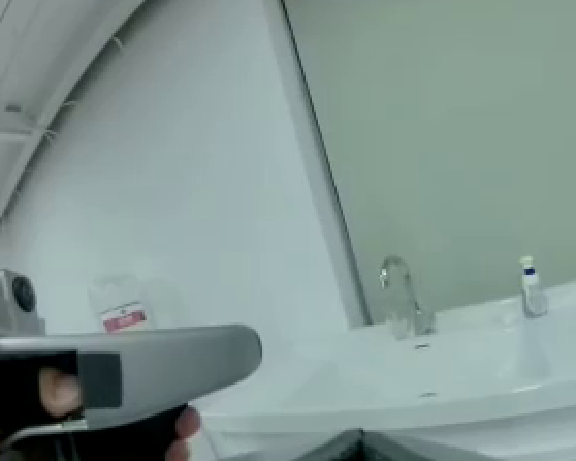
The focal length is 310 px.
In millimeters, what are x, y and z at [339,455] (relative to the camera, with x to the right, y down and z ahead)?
(12, 68, 79)

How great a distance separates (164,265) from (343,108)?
1.059 m

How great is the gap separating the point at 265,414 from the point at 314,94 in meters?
1.145

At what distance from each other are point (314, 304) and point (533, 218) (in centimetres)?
80.6

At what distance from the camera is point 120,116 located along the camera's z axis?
67.98 inches

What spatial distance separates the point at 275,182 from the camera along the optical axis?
3.775 ft

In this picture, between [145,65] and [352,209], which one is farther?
[145,65]

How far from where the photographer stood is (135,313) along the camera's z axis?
1447 mm

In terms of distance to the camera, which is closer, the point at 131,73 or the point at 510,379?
the point at 510,379

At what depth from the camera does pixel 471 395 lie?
36.2 cm

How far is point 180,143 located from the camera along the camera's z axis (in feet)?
4.690

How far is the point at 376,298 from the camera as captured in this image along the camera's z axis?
3.595 feet

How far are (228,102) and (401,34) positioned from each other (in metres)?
0.716

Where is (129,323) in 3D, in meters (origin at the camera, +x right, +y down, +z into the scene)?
(-0.755, 0.403, 1.409)

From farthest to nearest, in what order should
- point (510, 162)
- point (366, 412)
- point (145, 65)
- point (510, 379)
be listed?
point (145, 65)
point (510, 162)
point (366, 412)
point (510, 379)

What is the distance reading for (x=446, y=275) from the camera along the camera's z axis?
96.1 centimetres

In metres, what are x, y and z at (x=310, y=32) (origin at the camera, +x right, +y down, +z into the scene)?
(0.059, -0.844, 1.263)

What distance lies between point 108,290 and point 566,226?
1.874 meters

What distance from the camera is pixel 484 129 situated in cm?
90.0

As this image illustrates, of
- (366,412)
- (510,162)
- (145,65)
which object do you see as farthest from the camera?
(145,65)

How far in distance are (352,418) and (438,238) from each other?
72.4 cm

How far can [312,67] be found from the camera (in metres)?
1.253
